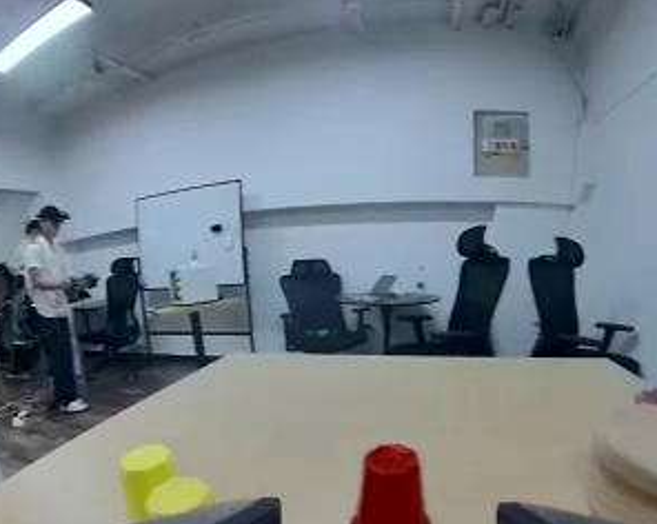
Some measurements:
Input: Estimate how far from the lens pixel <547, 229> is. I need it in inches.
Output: 94.5
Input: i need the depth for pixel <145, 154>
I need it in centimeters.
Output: 343.5
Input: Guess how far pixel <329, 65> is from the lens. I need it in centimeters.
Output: 288.7
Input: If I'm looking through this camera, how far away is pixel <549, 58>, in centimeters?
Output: 234.0
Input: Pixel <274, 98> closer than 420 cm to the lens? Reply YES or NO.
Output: YES
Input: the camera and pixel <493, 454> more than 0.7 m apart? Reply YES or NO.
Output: NO
